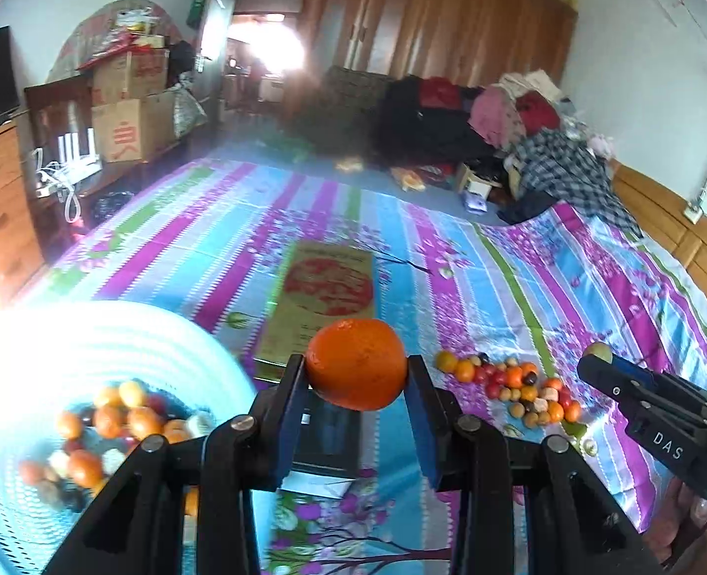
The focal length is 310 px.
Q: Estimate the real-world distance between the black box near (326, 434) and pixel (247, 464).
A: 208 mm.
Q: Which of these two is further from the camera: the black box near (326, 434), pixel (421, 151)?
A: Pixel (421, 151).
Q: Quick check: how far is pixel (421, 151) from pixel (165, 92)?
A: 1472 mm.
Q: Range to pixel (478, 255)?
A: 838 mm.
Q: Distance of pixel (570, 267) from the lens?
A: 824 mm.
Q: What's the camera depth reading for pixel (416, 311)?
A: 566 mm.
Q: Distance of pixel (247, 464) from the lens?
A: 62 mm.
